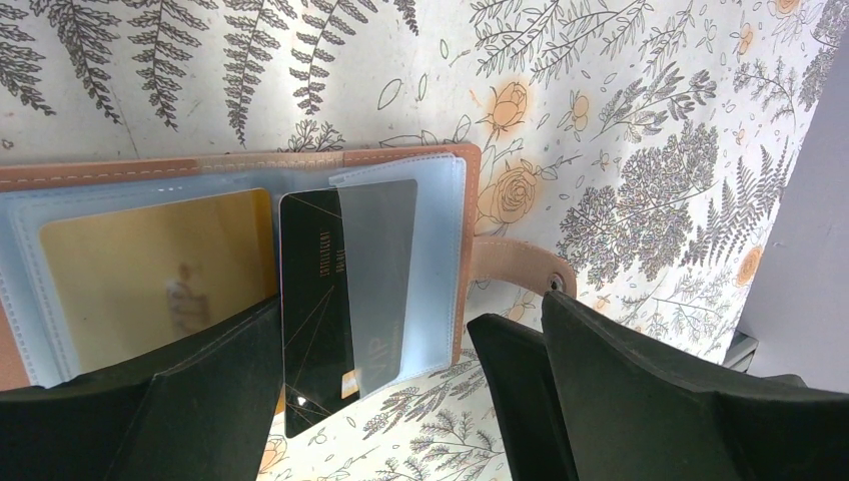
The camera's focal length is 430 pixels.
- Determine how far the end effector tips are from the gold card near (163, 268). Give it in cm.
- That's about 7.8cm.
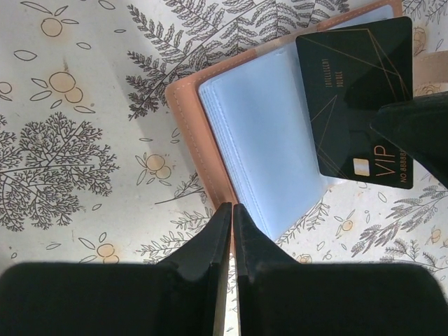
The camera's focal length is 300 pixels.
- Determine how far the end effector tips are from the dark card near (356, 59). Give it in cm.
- That's about 9.3cm.
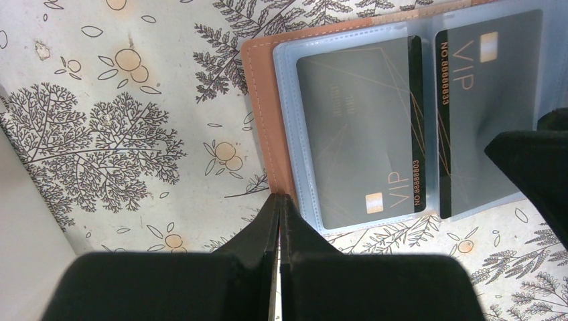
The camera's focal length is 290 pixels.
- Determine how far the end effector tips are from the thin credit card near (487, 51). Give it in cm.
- That's about 11.4cm.
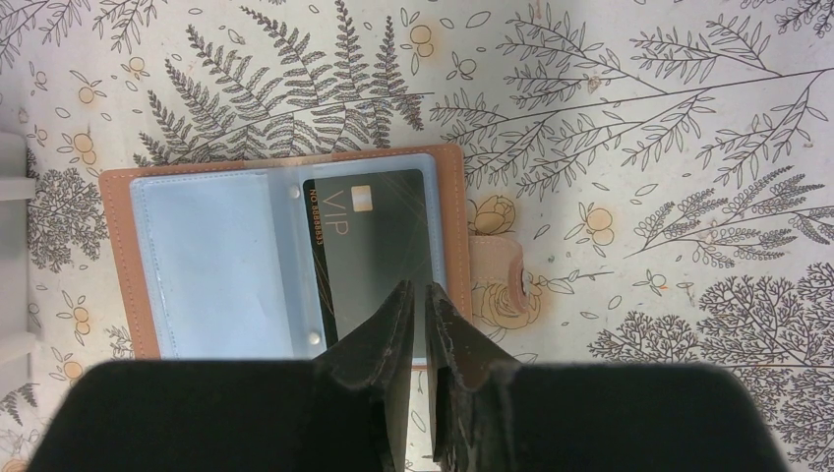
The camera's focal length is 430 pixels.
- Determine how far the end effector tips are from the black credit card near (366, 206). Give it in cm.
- That's about 5.4cm.
